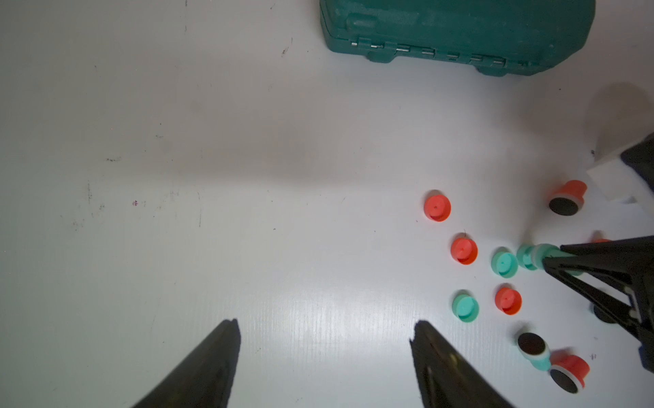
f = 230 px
Q1. Which way, right or left, is the correct direction to pan the camera to centre the red cap seen at (437, 204)?
Options: left | right
A1. right

Q2. Suppose you trimmed away the right half of the picture. Would most of the red cap seen at (437, 204) remain?
Options: no | yes
A2. no

